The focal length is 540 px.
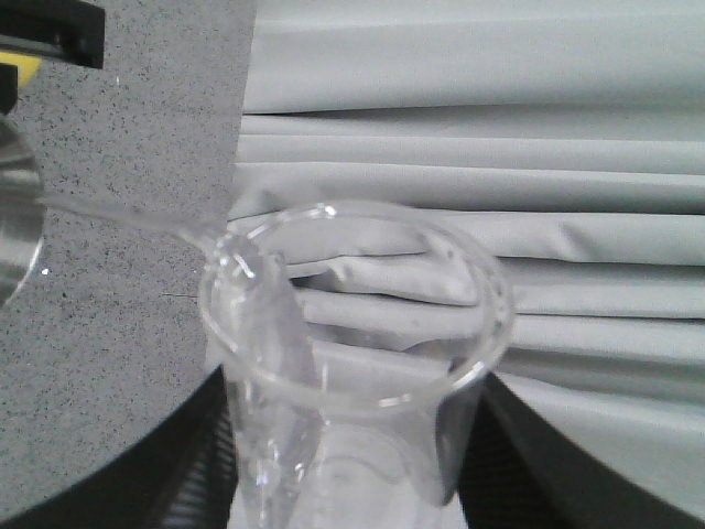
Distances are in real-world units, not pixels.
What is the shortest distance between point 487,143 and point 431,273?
0.442ft

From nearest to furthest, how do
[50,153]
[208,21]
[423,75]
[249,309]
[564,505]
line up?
[564,505] < [249,309] < [50,153] < [208,21] < [423,75]

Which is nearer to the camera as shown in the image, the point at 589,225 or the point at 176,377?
the point at 589,225

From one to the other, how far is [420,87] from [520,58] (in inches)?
3.88

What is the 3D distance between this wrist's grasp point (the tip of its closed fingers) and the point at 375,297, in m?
0.411

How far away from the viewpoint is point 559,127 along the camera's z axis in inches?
21.07

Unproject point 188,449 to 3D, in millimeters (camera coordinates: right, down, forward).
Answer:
(-25, 29, 80)

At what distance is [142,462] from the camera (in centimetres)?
7.6

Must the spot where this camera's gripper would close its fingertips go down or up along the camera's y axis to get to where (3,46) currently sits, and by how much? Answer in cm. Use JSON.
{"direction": "up", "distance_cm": 8.8}

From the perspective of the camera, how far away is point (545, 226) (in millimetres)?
485

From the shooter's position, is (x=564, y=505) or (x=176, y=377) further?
(x=176, y=377)

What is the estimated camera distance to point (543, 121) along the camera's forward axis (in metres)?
0.539

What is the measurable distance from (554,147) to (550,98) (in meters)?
0.061

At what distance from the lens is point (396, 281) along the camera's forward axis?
19.83 inches

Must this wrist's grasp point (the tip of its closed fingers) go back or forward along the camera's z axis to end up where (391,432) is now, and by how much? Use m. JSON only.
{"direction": "back", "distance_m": 0.025}

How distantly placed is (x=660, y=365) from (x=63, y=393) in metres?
0.474

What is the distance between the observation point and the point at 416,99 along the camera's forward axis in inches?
21.89

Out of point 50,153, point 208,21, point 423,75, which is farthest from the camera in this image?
point 423,75

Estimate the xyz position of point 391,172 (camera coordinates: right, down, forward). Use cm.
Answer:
(3.4, -7.9, 52.7)

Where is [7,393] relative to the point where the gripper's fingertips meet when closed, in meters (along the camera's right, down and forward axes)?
(-0.214, 0.054, 0.215)

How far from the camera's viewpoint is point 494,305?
19.24 inches

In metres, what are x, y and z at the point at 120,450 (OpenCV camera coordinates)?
(-0.193, 0.161, 0.445)

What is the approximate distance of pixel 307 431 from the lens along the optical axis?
0.092m

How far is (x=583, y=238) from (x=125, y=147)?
39.0cm

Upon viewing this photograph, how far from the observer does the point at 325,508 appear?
0.108 m

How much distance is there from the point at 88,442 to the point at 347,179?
31.8 centimetres
